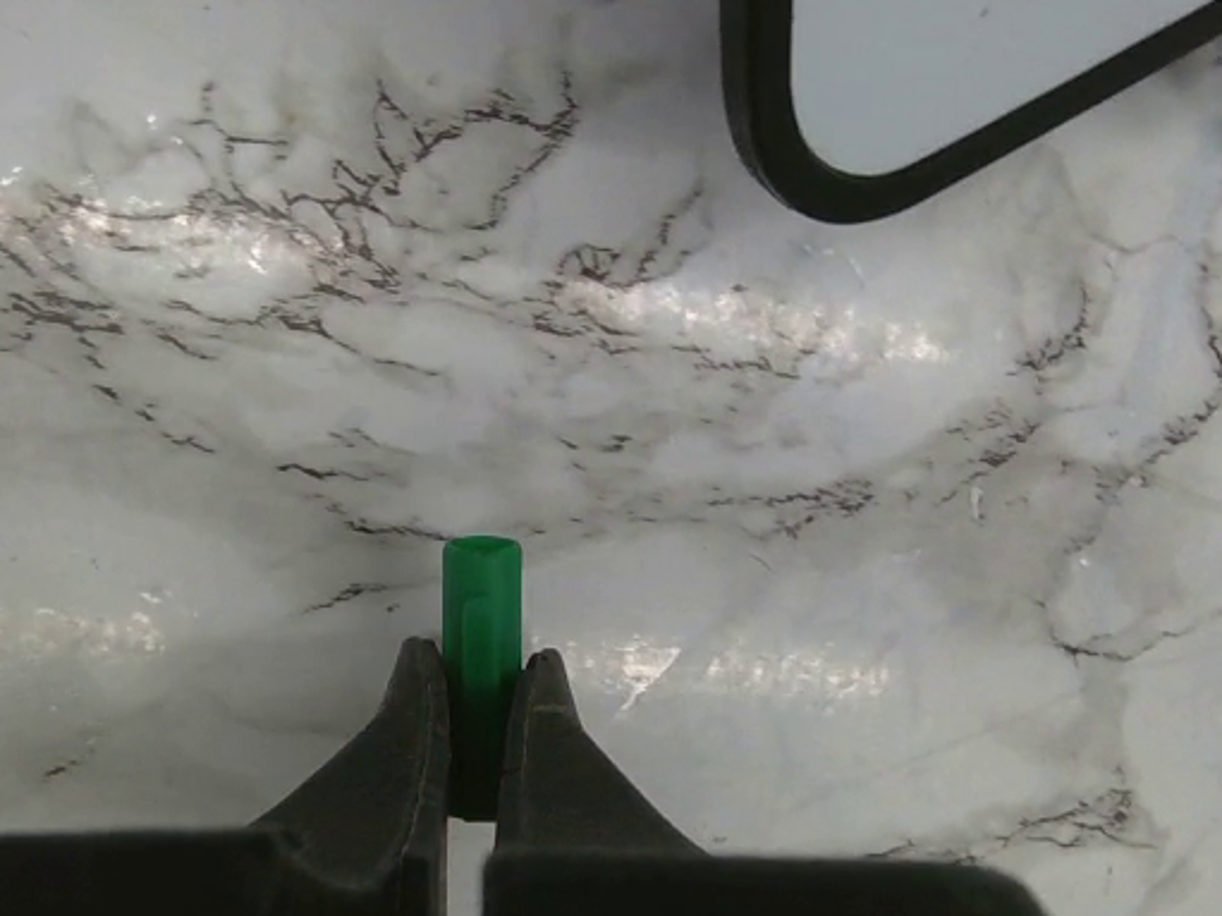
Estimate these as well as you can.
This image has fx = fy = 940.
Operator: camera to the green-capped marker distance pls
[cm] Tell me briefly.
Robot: The green-capped marker sits about 12.5 centimeters away.
